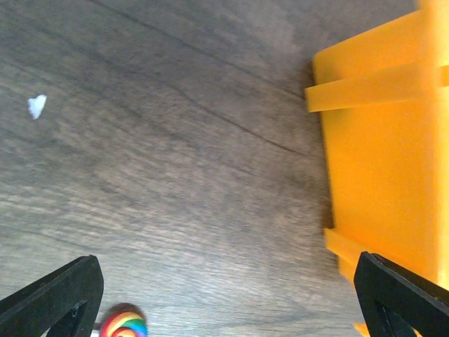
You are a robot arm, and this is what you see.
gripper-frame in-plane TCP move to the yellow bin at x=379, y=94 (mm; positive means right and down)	[64, -52]
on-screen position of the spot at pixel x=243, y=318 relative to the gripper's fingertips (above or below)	below
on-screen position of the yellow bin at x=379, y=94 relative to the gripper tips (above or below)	above
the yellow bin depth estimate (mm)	115
